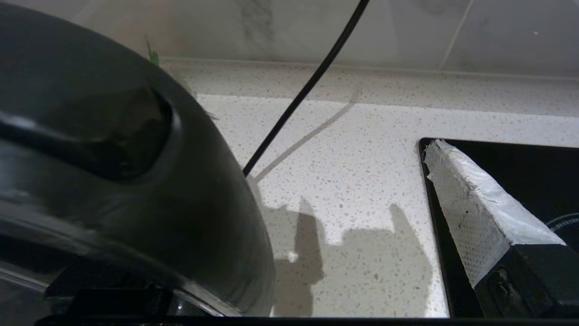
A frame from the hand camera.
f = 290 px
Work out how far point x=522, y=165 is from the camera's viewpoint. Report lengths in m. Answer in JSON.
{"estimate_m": 0.31}
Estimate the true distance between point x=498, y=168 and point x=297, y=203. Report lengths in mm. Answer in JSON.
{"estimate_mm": 220}
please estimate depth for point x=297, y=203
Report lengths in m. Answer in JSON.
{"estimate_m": 0.30}
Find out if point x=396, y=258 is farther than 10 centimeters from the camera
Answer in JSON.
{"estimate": true}
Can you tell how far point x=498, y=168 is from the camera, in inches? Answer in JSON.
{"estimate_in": 12}
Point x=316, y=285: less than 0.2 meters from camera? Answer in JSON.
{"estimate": false}
